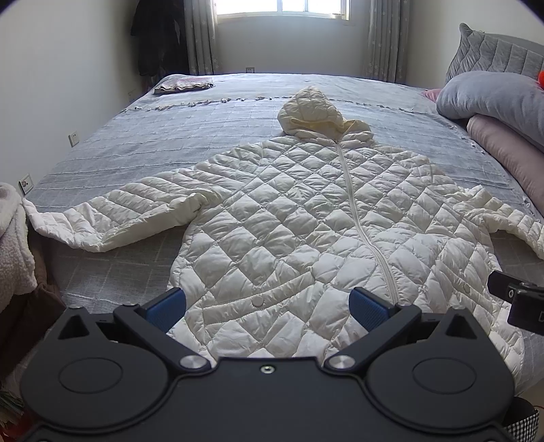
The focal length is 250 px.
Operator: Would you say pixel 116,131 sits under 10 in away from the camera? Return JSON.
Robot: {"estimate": false}
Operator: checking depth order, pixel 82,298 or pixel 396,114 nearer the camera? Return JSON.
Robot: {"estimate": "pixel 82,298"}
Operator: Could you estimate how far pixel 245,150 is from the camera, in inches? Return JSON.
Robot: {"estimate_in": 20.2}
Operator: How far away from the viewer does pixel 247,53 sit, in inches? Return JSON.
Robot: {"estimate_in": 81.4}
